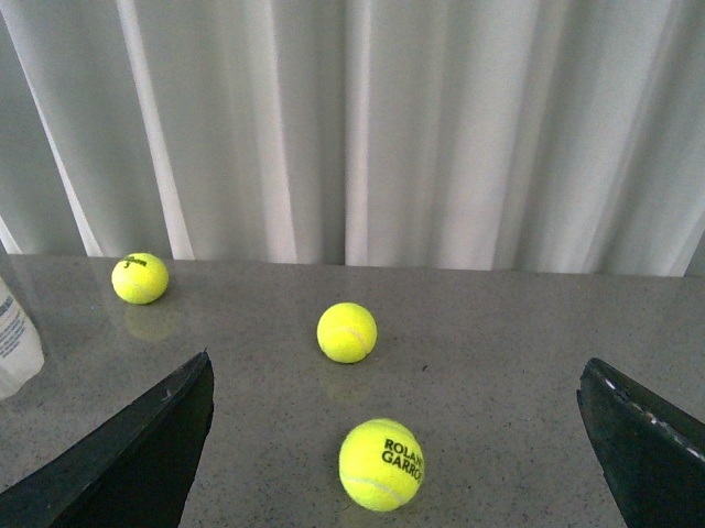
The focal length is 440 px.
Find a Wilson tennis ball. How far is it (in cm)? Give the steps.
Pixel: (140, 275)
Edge pixels: (139, 253), (139, 304)
Span in the image = 304 - 253 = 51 px
Real span: about 6.9 cm
Depth = focal length * real span / span in the image = 440 * 6.9 / 51 = 59.5 cm
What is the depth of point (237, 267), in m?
0.711
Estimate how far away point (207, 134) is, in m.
0.628
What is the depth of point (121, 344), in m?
0.538
